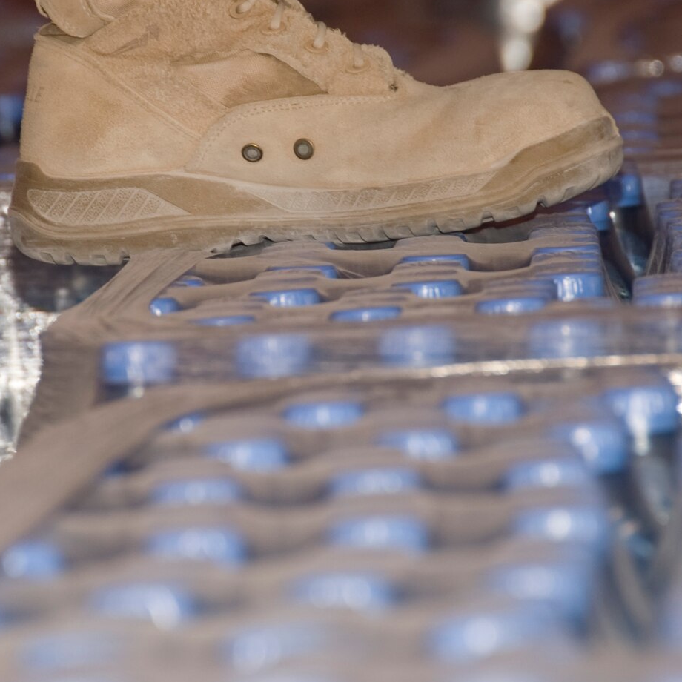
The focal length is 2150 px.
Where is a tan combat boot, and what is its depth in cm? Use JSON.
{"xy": [238, 67], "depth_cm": 108.0}
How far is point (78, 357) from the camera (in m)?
0.896
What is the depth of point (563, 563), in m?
0.717
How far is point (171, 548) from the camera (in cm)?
74.3
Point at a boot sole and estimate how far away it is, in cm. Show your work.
Position in the image: (290, 210)
Endpoints: (10, 227), (619, 165)
Apparent span = √((619 - 10)² + (227 - 165)²) = 612 px
Actual span ≈ 30.8 cm
Distance = focal length · actual span / apparent span = 2150 · 30.8 / 612 = 108.2 cm
